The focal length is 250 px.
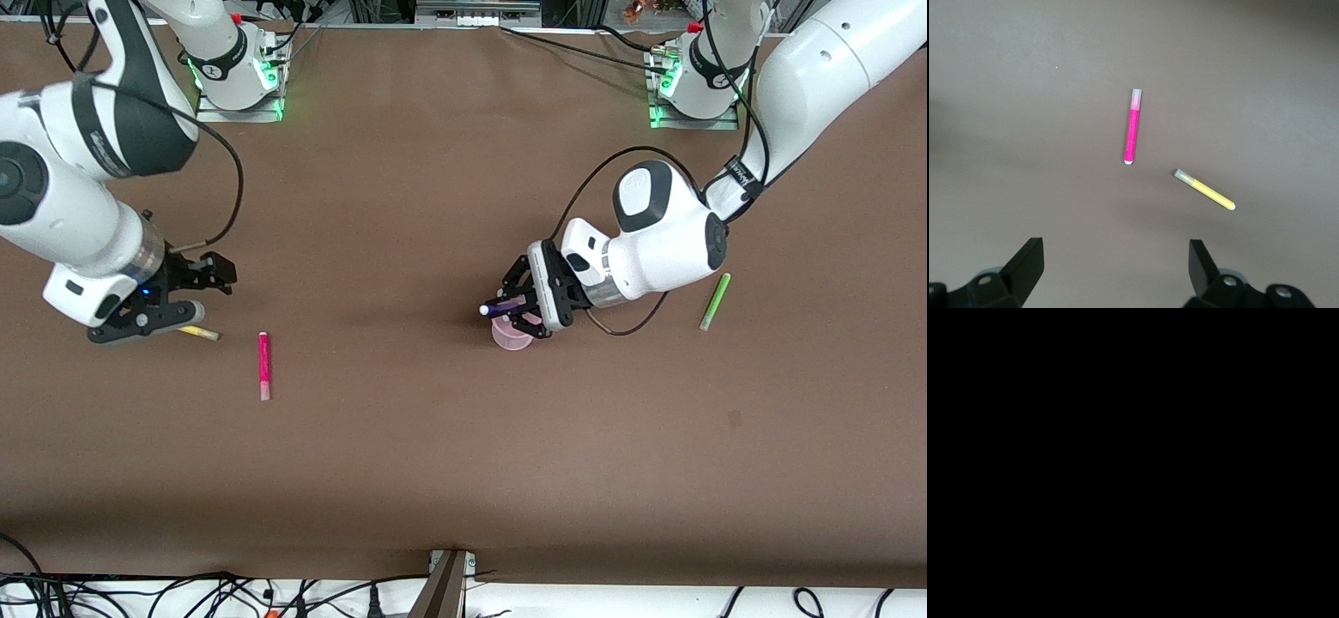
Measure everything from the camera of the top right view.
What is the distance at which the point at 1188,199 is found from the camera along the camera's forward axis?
1.562 ft

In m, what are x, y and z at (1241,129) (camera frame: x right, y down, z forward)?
(0.194, -0.047, 0.452)

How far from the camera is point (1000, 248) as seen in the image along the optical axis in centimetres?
49.0

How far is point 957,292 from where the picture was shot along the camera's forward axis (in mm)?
107

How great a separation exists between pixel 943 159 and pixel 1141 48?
1.357 feet

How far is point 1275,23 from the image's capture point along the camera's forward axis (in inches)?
16.48

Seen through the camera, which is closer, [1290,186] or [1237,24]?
[1237,24]

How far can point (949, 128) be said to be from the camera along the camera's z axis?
0.445m

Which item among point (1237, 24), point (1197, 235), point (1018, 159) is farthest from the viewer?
point (1197, 235)

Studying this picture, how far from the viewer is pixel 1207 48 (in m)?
0.425

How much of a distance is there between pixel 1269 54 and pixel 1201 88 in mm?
131

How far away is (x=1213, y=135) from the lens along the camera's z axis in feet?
1.487

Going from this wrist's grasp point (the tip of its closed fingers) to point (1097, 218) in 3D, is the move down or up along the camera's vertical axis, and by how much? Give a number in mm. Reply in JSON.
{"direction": "down", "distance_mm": 63}

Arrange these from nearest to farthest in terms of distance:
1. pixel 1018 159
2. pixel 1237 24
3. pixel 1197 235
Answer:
pixel 1237 24 → pixel 1018 159 → pixel 1197 235

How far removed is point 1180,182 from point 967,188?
15.93 inches

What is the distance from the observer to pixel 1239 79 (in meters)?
0.435

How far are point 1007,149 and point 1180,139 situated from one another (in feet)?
1.039

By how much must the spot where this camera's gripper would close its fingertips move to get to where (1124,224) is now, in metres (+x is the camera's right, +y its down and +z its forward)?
(-0.012, 0.075, 0.320)

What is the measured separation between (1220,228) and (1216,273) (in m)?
0.405

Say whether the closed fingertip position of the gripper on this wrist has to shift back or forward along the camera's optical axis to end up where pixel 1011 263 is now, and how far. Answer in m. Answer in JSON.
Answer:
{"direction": "back", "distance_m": 0.043}

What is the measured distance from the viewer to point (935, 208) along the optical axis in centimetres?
47.3

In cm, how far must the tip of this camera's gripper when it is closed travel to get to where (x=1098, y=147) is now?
30.6

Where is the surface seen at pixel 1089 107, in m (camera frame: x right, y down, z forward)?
(-0.081, -0.084, 0.441)

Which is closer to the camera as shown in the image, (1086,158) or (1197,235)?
(1086,158)

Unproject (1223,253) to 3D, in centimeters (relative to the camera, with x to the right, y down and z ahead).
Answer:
(17.7, 20.0, 49.8)

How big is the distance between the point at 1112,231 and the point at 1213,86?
1.084 feet

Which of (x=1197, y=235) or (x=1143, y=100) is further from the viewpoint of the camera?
(x=1197, y=235)
